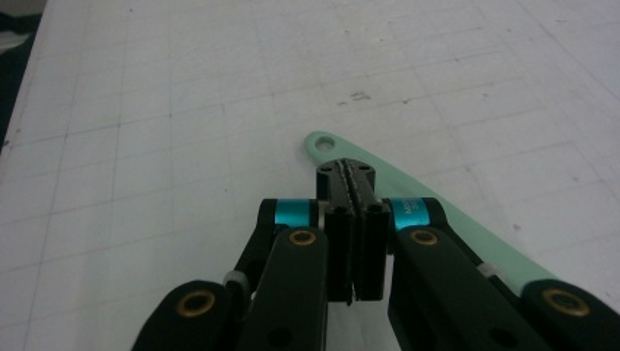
Point to a green spatula handle. If it isn't there, say 'unknown'.
Answer: (467, 221)
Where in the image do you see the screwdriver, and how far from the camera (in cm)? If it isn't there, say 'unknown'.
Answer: unknown
